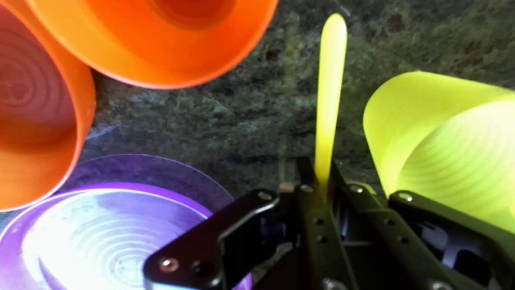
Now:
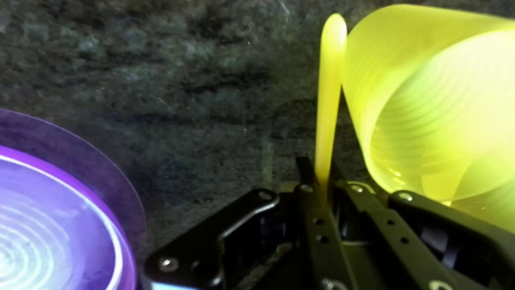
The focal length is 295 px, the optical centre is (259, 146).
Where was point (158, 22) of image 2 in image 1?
[274, 85]
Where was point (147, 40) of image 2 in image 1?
[264, 99]
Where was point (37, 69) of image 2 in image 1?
[184, 129]
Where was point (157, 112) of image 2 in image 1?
[269, 154]
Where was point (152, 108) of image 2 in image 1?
[265, 150]
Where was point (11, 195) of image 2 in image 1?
[159, 222]
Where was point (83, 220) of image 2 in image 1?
hidden
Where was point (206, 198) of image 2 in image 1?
hidden
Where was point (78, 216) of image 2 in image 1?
hidden
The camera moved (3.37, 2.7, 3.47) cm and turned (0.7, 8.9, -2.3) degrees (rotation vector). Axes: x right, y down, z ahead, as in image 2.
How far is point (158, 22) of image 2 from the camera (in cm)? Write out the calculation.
Same point in image 1: (274, 85)
Lens distortion: small
Corrected for the turn = (274, 85) rotated by (-0.7, -8.9, 2.3) degrees = (230, 88)
Parallax in x = 230 - 158 = 72 px
Pixels from centre = 230 - 259 = -29 px
Depth = (focal length * move right - pixels from centre * move ahead) / parallax = (295 * 3.37 - (-29) * 3.47) / 72 = (994.15 - (-100.63)) / 72 = 1094.78 / 72 = 15.2 cm
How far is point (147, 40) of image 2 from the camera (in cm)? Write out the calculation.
Same point in image 1: (264, 99)
Lens distortion: small
Corrected for the turn = (264, 99) rotated by (-0.7, -8.9, 2.3) degrees = (220, 102)
Parallax in x = 220 - 147 = 73 px
Pixels from centre = 220 - 259 = -39 px
Depth = (focal length * move right - pixels from centre * move ahead) / parallax = (295 * 3.37 - (-39) * 3.47) / 73 = (994.15 - (-135.33)) / 73 = 1129.48 / 73 = 15.5 cm
